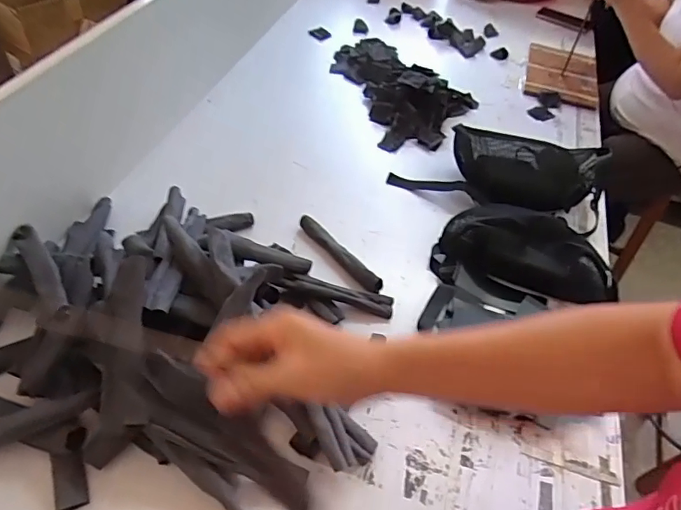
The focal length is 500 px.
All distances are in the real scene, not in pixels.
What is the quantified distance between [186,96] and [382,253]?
597mm

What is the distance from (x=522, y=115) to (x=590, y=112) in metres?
0.18

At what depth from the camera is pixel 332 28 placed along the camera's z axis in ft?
4.57

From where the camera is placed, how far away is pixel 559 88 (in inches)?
50.04

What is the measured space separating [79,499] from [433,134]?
876mm

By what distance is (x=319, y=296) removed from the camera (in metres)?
0.75

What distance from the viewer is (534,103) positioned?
46.97 inches

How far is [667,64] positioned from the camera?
1.10 meters

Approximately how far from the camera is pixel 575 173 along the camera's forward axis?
1007 millimetres

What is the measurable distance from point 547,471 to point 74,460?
0.57 metres

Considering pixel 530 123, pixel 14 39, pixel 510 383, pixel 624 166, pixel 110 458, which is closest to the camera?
pixel 510 383

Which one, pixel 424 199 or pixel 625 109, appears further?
pixel 625 109

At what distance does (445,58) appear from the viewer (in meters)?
1.36

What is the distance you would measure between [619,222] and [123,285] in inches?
69.48

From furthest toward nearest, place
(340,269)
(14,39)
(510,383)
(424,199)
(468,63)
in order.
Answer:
(14,39) → (468,63) → (424,199) → (340,269) → (510,383)

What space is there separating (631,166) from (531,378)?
0.89 metres

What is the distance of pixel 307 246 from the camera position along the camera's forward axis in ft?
2.73

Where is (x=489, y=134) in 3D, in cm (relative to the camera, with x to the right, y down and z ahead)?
(29.4, -23.8, 98.1)

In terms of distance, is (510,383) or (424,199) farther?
(424,199)

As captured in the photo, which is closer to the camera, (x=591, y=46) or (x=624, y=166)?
(x=624, y=166)

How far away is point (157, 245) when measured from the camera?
2.288 ft

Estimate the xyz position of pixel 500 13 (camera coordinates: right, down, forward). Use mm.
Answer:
(496, -750, 1541)

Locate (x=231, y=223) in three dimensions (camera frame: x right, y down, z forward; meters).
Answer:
(-0.186, -0.054, 0.849)
